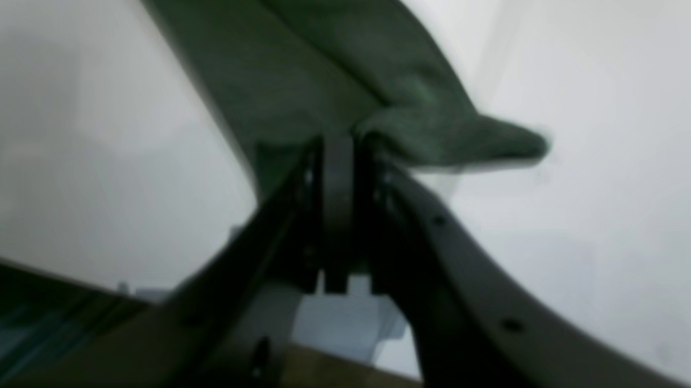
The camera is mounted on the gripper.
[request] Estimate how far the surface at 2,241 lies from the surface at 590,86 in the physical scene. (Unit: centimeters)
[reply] 24.0
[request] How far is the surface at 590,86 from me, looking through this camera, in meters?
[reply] 0.131
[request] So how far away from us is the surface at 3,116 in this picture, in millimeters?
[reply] 135
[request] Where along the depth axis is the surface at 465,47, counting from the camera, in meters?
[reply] 0.126
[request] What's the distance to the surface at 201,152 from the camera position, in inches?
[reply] 5.5
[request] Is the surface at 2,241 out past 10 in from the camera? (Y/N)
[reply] N
